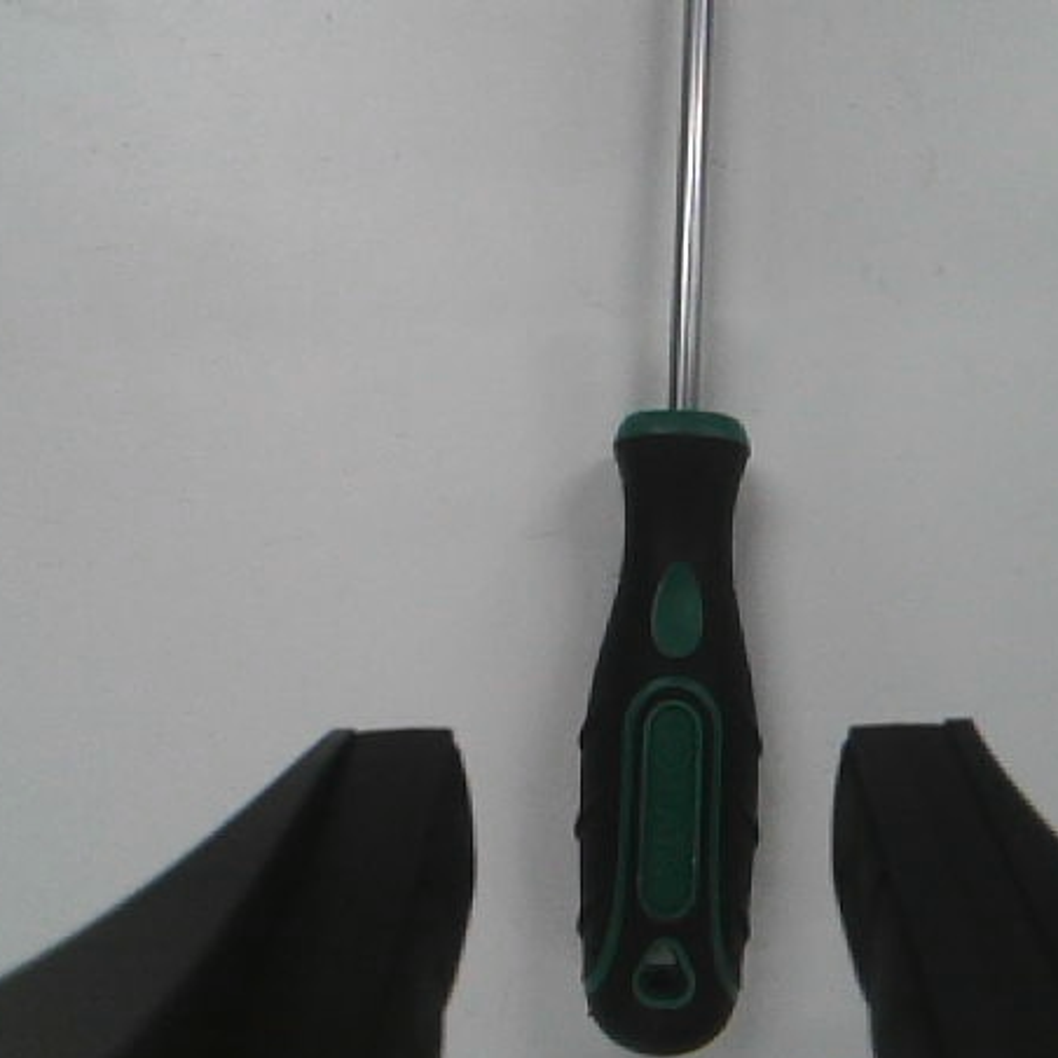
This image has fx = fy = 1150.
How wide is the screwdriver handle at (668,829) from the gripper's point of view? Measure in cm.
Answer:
roughly 3.0 cm
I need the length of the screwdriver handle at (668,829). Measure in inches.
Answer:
roughly 4.3 in
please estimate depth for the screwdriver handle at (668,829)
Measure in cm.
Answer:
roughly 19.3 cm
